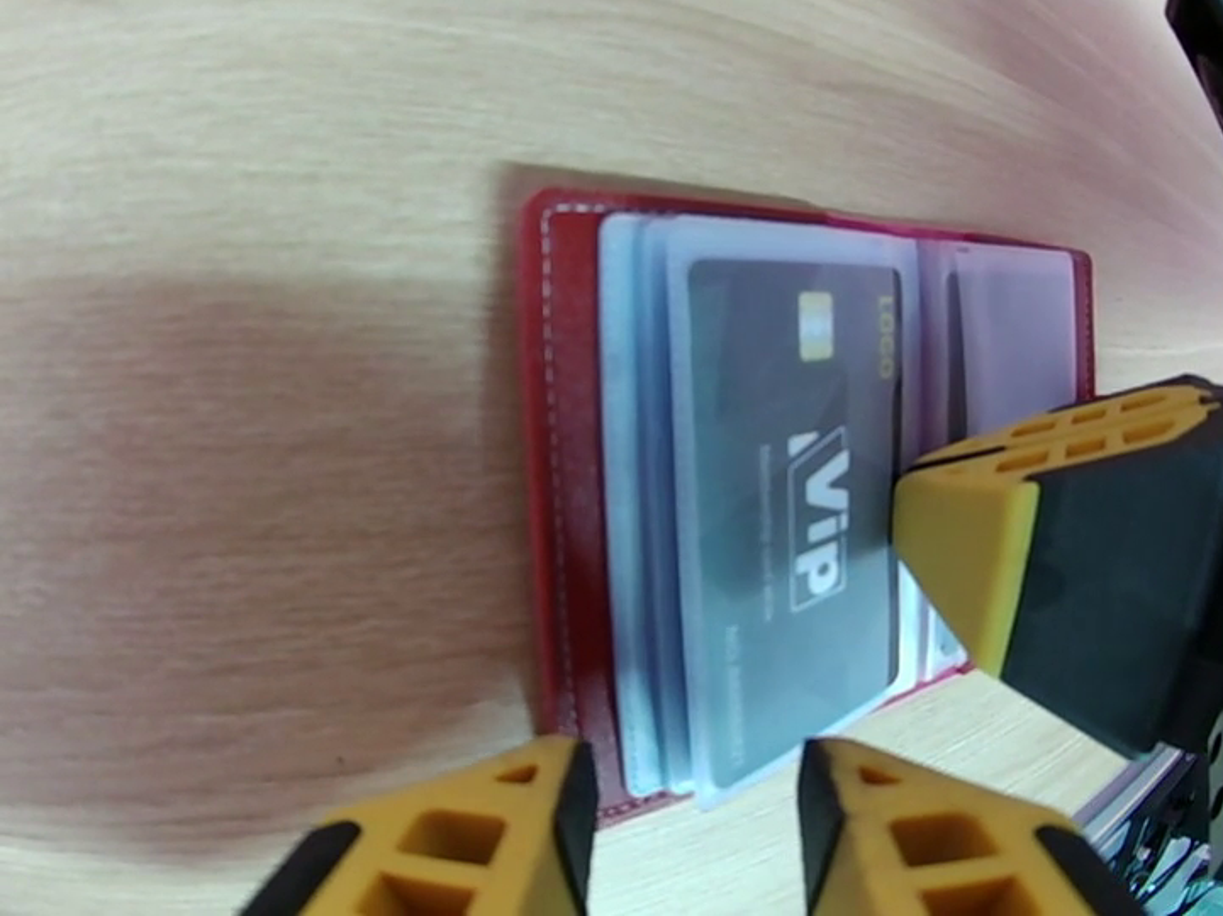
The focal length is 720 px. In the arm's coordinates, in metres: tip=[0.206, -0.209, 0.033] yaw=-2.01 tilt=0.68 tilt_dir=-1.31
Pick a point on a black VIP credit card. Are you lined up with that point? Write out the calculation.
Black VIP credit card: at (794, 390)
Spot straight below the gripper: (629, 706)
Error right in the image ≈ 0.028 m
Error up in the image ≈ 0.052 m
Image right, in the arm's axes = (cos(yaw), sin(yaw)) = (cos(-2.01), sin(-2.01)) = (-0.425, -0.905)
Image up, in the arm's axes = (-sin(yaw), cos(yaw)) = (0.905, -0.425)
Move = error right * image right + error up * image up = 0.028 * (-0.425, -0.905) + 0.052 * (0.905, -0.425) = (0.035, -0.047) m
Goal = tip + move = (0.206, -0.209) + (0.035, -0.047) = (0.241, -0.256) m
Length of the move = sqrt(0.035^2 + (-0.047)^2) = 0.059 m
Lined up (within 0.02 m)? 0.059 >= 0.02, so no
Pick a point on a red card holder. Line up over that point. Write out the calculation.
Red card holder: at (558, 248)
Spot straight below the gripper: (629, 706)
Error right in the image ≈ -0.009 m
Error up in the image ≈ 0.072 m
Image right, in the arm's axes = (cos(yaw), sin(yaw)) = (cos(-2.01), sin(-2.01)) = (-0.425, -0.905)
Image up, in the arm's axes = (-sin(yaw), cos(yaw)) = (0.905, -0.425)
Move = error right * image right + error up * image up = -0.009 * (-0.425, -0.905) + 0.072 * (0.905, -0.425) = (0.069, -0.022) m
Goal = tip + move = (0.206, -0.209) + (0.069, -0.022) = (0.275, -0.231) m
Length of the move = sqrt(0.069^2 + (-0.022)^2) = 0.072 m
Lined up before moving (within 0.02 m)? 0.072 >= 0.02, so no
